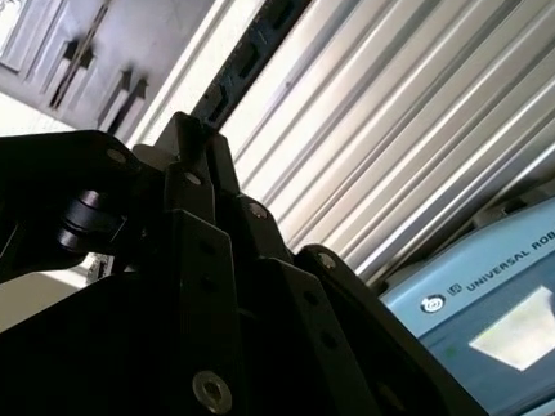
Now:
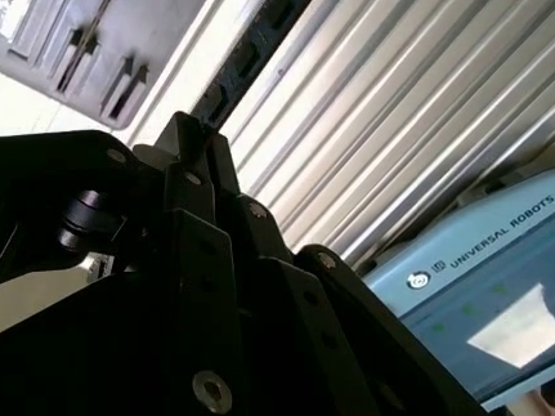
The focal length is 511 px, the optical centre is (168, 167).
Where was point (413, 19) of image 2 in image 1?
[431, 30]
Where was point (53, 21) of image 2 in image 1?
[45, 32]
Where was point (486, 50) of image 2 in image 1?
[507, 62]
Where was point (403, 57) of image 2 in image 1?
[420, 69]
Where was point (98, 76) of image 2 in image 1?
[94, 91]
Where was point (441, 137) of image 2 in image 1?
[458, 153]
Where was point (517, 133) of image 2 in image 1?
[538, 148]
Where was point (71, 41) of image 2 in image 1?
[65, 55]
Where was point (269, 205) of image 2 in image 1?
[276, 224]
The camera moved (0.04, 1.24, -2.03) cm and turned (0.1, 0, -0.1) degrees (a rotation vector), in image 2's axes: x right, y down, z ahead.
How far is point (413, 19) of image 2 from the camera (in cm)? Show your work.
Match in image 1: (431, 30)
Lens distortion: small
Without the rotation = (431, 30) rotated by (-0.1, 0, 0.1) degrees = (431, 31)
Parallax in x = 431 - 413 = 18 px
Pixels from centre = 431 - 168 = 263 px
Depth = (focal length * move right - pixels from centre * move ahead) / parallax = (511 * 0.04 - 263 * (-2.03)) / 18 = (20.44 - (-533.89)) / 18 = 554.33 / 18 = 30.8 cm
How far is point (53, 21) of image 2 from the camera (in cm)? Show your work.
Match in image 1: (45, 32)
Lens distortion: small
Without the rotation = (45, 32) rotated by (-0.1, 0, 0.1) degrees = (45, 33)
Parallax in y = 33 - 21 = 12 px
Pixels from centre = 33 - 167 = -134 px
Depth = (focal length * move down - pixels from centre * move ahead) / parallax = (511 * 1.24 - (-134) * (-2.03)) / 12 = (633.64 - 272.02) / 12 = 361.62 / 12 = 30.1 cm
